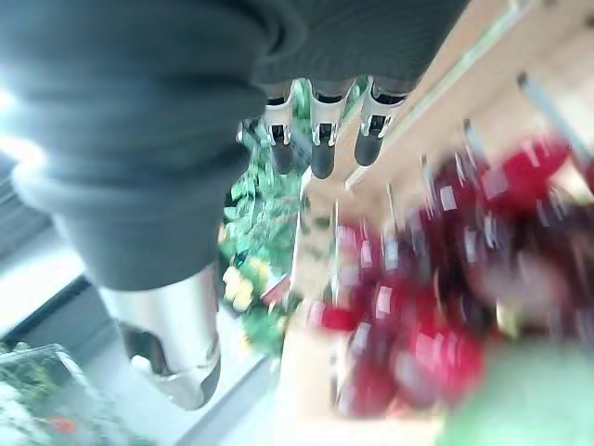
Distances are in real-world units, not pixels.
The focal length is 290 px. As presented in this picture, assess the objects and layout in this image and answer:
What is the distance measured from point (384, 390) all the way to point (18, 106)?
135 millimetres

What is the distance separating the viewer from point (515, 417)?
0.113 m

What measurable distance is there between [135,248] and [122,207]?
0.051ft

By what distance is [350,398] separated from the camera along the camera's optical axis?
0.389 ft

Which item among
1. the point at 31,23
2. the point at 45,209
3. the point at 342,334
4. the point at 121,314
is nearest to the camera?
the point at 31,23

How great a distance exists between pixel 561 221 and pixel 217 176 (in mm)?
132

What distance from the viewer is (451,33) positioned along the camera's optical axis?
23.7 cm

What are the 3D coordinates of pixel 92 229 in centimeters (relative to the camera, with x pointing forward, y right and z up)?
(6.7, -4.3, 0.2)

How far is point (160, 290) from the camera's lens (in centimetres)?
8.6

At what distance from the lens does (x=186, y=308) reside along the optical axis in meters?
0.095

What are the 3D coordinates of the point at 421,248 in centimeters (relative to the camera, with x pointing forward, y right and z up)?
(14.0, 6.6, -0.5)

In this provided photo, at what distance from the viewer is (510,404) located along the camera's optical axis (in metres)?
0.116

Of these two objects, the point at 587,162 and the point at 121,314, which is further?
the point at 587,162

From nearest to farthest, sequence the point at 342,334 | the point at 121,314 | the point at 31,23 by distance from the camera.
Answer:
the point at 31,23 → the point at 121,314 → the point at 342,334

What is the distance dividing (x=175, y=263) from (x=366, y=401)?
0.298 ft

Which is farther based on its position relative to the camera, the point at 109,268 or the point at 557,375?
the point at 557,375

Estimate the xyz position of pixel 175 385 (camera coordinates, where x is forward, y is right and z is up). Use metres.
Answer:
(0.113, -0.041, -0.057)

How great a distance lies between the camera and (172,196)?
0.063 metres

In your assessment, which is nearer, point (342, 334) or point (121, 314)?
point (121, 314)

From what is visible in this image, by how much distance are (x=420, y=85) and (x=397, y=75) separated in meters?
0.225

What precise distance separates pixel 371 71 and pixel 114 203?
0.078 m

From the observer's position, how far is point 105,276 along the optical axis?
0.261 feet

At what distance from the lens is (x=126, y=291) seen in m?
0.084
